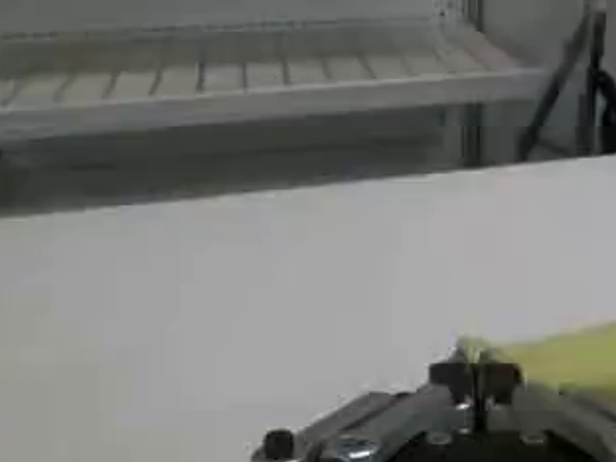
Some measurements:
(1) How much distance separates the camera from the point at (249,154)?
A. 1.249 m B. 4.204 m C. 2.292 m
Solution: A.
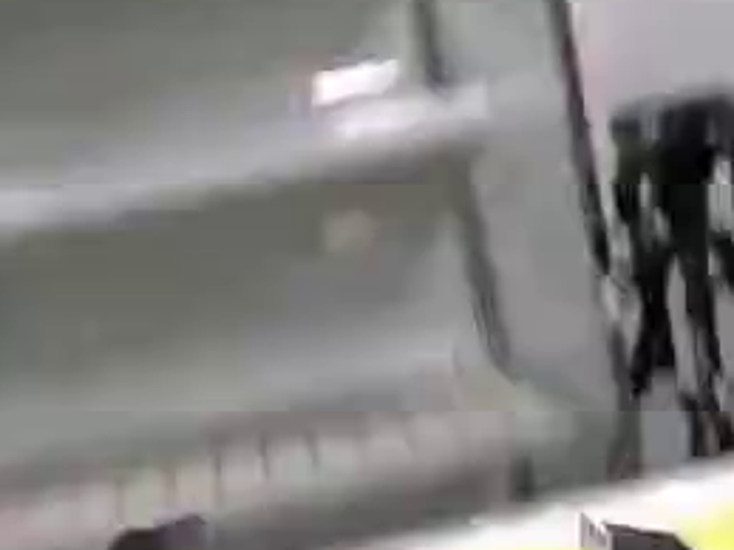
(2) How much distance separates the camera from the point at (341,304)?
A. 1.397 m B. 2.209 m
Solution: A.
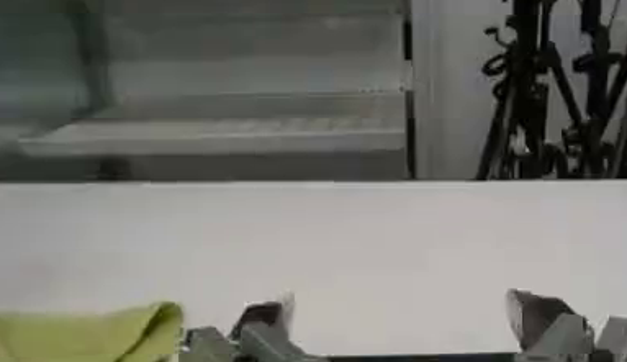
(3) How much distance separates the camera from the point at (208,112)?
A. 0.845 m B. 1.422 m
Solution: B.
